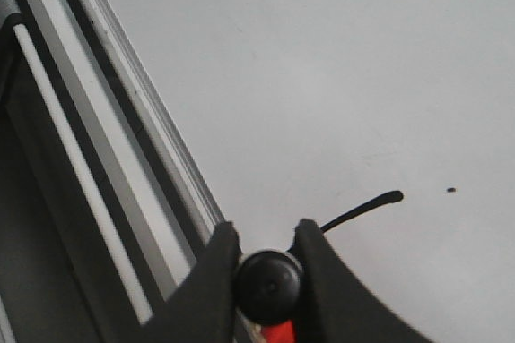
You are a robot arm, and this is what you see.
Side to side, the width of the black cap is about 13 millimeters.
